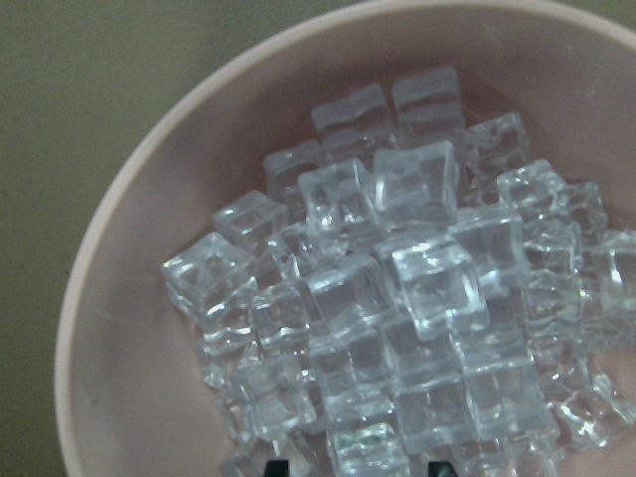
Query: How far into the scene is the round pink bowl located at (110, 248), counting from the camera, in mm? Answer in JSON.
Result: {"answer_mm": 118}
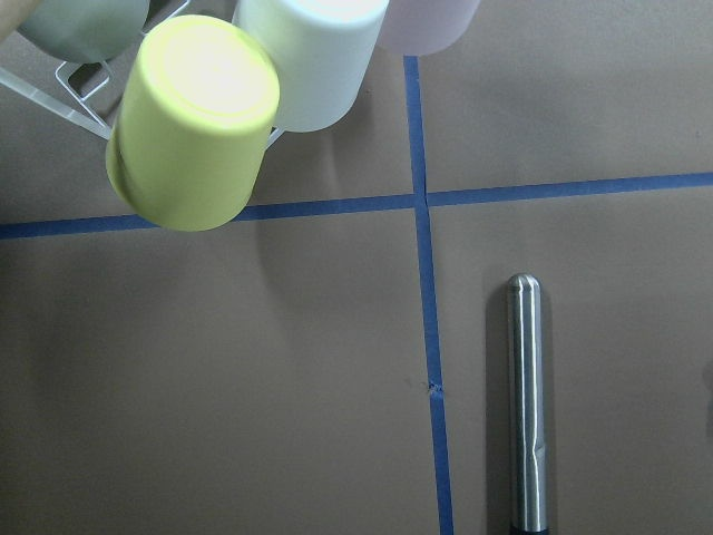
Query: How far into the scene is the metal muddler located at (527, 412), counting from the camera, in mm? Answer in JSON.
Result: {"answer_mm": 349}
